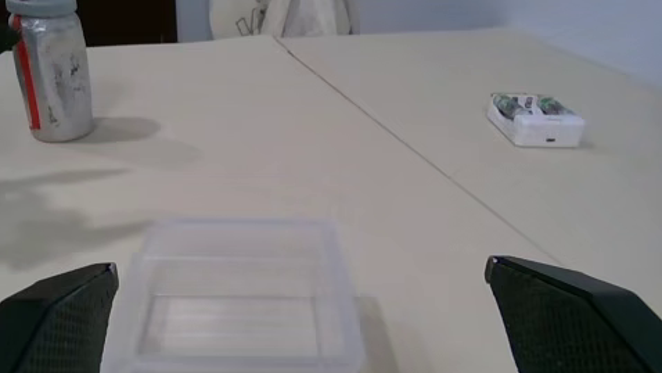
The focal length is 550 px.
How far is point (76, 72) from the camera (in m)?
0.44
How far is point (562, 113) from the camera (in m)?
0.50
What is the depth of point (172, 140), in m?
0.48
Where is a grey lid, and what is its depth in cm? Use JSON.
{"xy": [29, 2], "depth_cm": 39.8}
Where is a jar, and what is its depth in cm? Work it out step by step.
Pixel: (51, 50)
Edge pixels: (17, 70), (85, 59)
Span in pixels = sqrt((85 - 17)^2 + (70 - 59)^2) = 69 px
Real span ≈ 5.2 cm
Depth = focal length * real span / span in pixels = 550 * 5.2 / 69 = 41.4 cm
